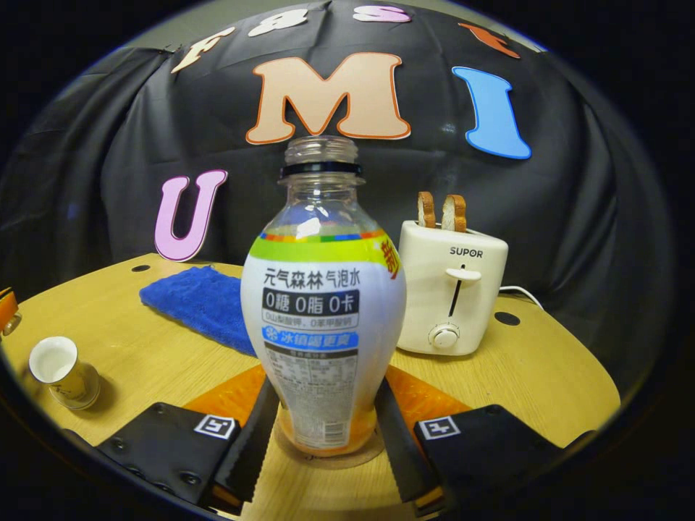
Judging by eye, pixel (346, 124) is 42.8 centimetres from the camera.
In this image, the depth of the cloth at (196, 304) is roughly 28.0 centimetres.
Measured point to point, the cloth at (196, 304) and pixel (346, 124) are 48.8 centimetres apart.
